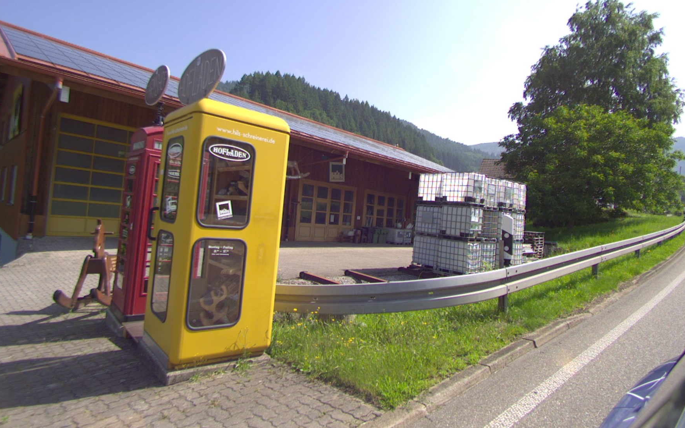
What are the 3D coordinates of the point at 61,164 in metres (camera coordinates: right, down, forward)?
(-10.69, -1.81, 14.28)

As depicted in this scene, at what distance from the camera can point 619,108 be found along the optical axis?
31.9 meters

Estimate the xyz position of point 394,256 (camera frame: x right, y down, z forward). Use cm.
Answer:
(259, 208, 1976)

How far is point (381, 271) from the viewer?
14522 mm

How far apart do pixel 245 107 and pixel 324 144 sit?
47.8 ft

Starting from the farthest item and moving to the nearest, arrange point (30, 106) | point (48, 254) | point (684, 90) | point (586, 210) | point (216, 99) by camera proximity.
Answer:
point (684, 90)
point (586, 210)
point (30, 106)
point (48, 254)
point (216, 99)

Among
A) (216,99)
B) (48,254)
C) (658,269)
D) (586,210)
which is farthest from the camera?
(586,210)

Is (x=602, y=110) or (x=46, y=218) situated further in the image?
(x=602, y=110)

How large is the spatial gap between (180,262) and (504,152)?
2957 centimetres

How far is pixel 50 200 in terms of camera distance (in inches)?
554

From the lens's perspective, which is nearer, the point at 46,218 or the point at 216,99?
the point at 216,99

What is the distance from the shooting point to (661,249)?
11916mm

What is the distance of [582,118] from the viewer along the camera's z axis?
85.0ft

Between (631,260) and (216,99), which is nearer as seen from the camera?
(216,99)

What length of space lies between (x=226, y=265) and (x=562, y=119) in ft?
85.9

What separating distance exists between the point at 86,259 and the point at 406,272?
11.1 m

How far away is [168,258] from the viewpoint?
560 cm

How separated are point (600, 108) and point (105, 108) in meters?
31.6

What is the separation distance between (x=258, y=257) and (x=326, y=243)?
856 cm

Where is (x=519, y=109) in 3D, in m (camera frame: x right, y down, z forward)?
(17.61, -10.08, 38.97)

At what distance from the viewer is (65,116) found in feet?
46.8

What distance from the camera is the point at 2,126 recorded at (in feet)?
66.5

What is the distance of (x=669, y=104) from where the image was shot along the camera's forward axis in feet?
100
